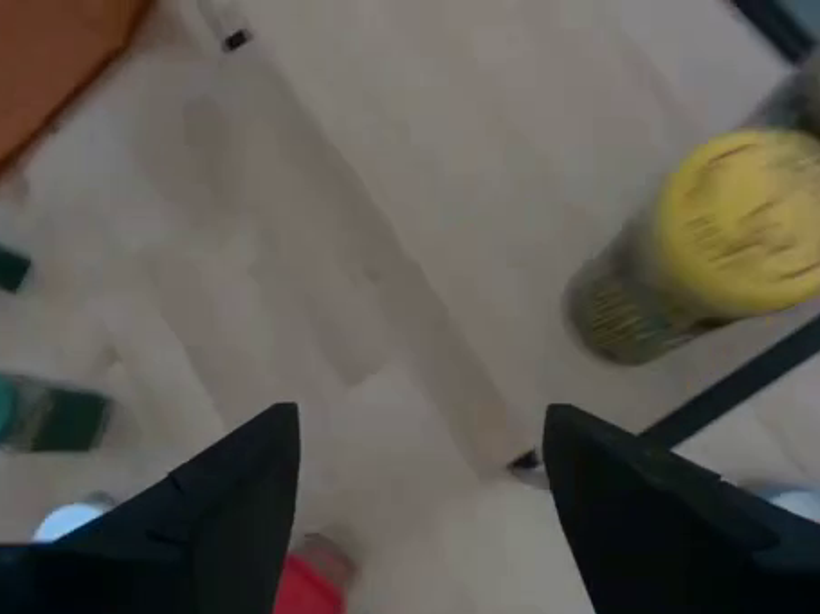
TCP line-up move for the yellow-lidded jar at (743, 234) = Right: 0.085 metres; up: 0.026 metres.
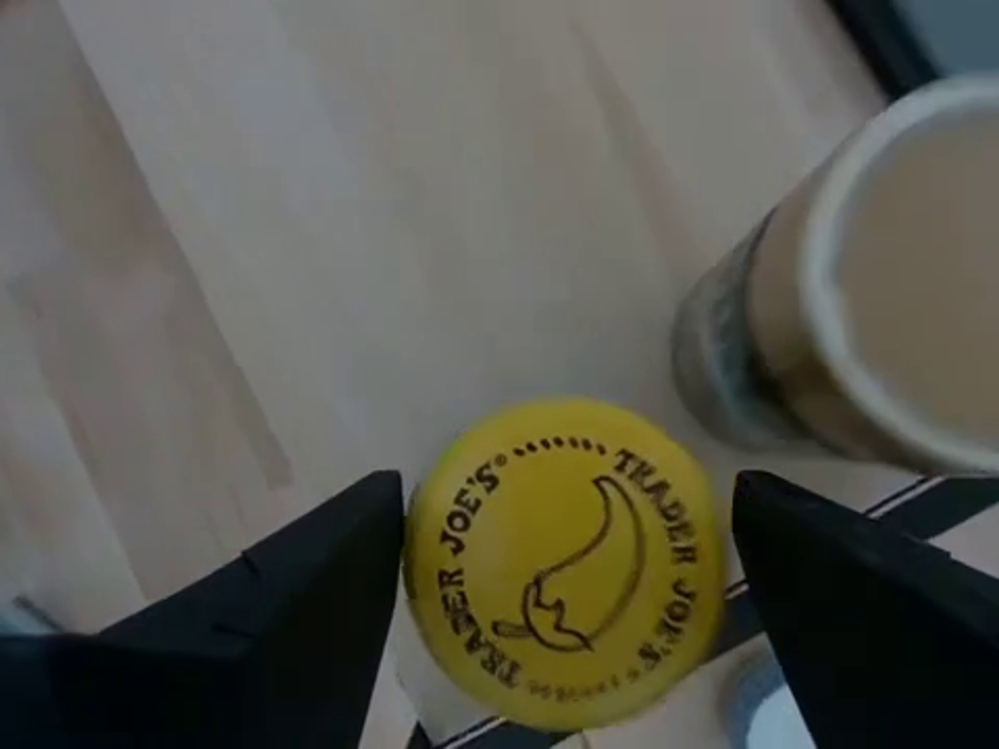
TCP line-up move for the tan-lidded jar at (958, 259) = Right: 0.057 metres; up: 0.037 metres.
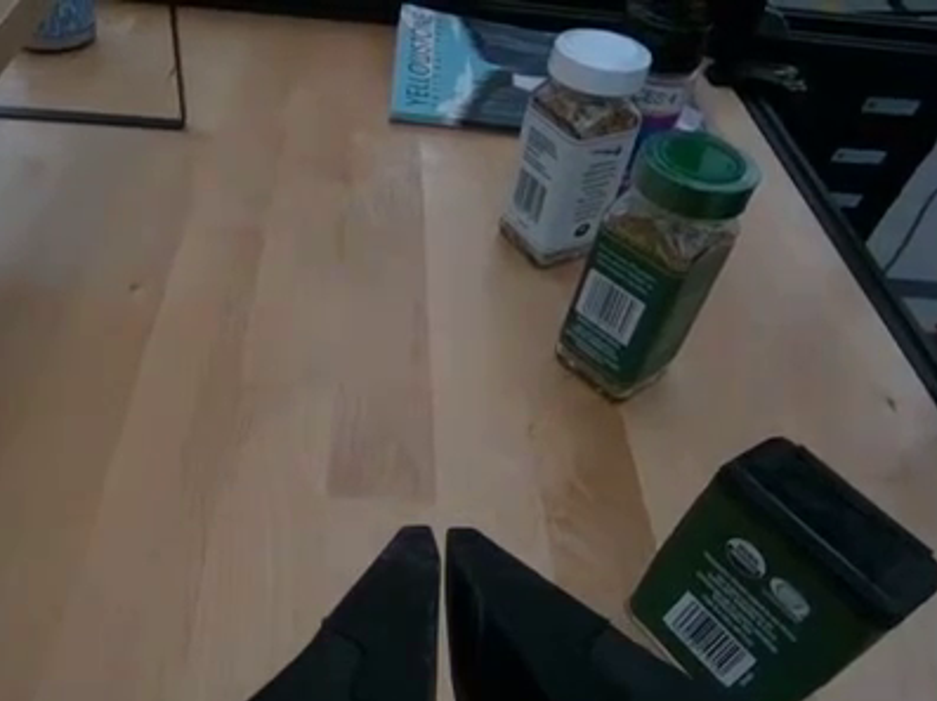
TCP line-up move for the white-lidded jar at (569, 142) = Right: 0.081 metres; up: 0.061 metres.
